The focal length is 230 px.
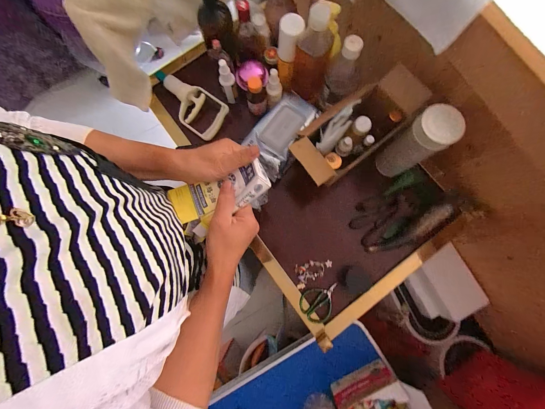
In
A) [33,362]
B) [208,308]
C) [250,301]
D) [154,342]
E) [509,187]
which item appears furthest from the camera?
[250,301]

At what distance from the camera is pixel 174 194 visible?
347mm

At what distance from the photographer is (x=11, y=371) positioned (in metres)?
0.113

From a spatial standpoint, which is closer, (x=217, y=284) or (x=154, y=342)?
(x=154, y=342)

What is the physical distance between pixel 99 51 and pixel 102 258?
523mm

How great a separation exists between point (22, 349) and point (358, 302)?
496mm

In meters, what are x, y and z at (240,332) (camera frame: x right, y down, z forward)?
(-0.164, 0.654, 1.196)

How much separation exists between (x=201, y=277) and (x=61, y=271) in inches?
8.41

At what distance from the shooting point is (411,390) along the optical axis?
537 millimetres

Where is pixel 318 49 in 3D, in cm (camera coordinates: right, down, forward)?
(8.2, -27.5, 41.7)

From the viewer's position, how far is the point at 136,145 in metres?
0.326

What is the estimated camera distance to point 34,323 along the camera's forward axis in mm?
128

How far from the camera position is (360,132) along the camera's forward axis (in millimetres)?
443

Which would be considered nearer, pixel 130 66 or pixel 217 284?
pixel 217 284

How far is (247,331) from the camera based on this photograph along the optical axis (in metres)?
1.194

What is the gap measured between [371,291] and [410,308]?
0.422m

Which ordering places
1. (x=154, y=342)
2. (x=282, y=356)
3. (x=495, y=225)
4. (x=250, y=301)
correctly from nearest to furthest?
(x=154, y=342) < (x=495, y=225) < (x=282, y=356) < (x=250, y=301)

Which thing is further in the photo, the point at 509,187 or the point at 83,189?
the point at 509,187

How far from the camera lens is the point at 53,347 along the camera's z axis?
12.9 centimetres

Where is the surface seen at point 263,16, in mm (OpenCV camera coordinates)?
(-19, -416, 520)

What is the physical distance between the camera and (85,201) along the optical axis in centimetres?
19.2

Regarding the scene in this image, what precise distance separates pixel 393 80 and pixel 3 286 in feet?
1.819

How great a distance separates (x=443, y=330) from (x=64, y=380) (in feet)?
3.049
